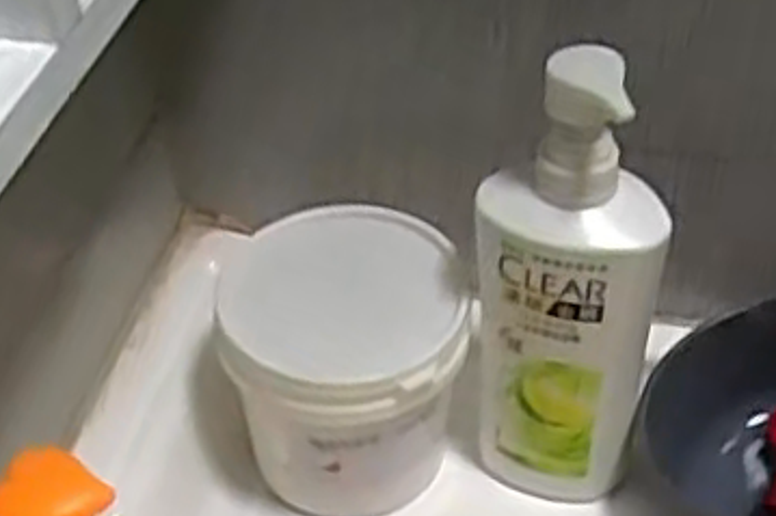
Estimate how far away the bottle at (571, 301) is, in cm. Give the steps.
Edge pixels: (574, 44), (571, 504)
Actual size ≈ 22.0 cm
Size in pixels = sqrt((574 - 571)^2 + (504 - 44)^2) = 460 px
Focal length ≈ 1270 px
Depth = focal length * actual size / size in pixels = 1270 * 22.0 / 460 = 60.7 cm
